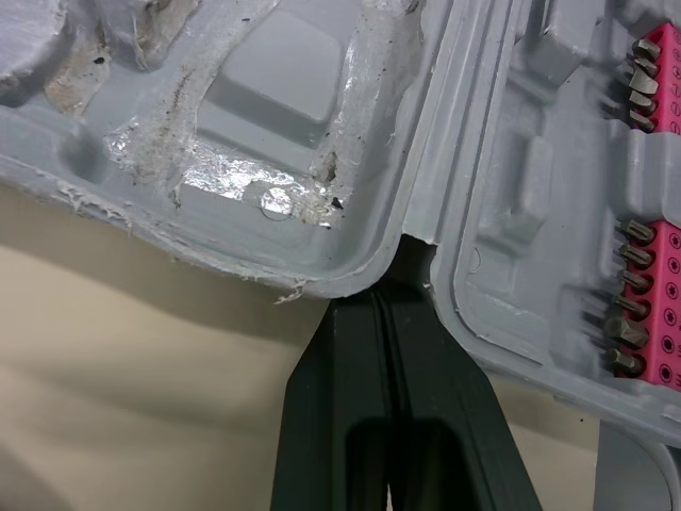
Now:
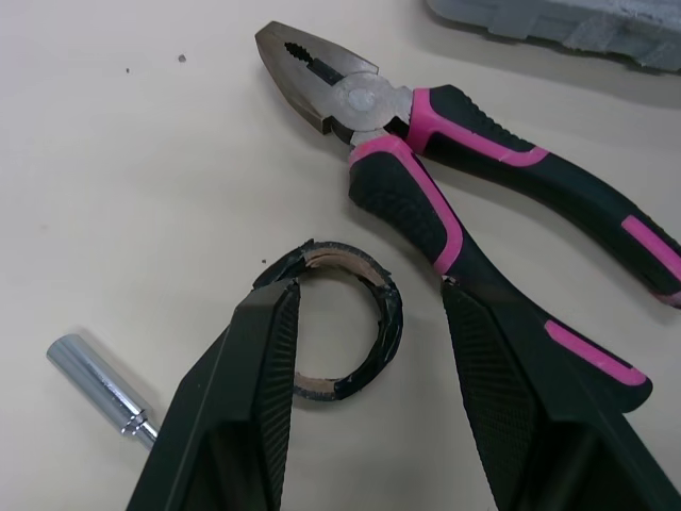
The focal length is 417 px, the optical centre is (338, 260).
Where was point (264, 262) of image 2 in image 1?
out of view
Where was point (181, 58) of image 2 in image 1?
out of view
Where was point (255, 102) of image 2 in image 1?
out of view
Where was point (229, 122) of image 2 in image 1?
out of view
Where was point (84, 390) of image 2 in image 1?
out of view
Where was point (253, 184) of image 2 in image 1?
out of view
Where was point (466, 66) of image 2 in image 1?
out of view
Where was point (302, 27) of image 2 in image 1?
out of view
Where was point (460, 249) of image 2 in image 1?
moved
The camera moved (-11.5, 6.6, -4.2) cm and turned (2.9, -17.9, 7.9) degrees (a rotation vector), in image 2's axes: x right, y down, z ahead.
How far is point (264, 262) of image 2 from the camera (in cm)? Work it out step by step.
Same point in image 1: out of view, so can't triangulate
Estimated depth ≈ 12.7 cm
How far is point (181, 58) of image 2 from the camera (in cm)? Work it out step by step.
Same point in image 1: out of view, so can't triangulate
Estimated depth ≈ 15.2 cm
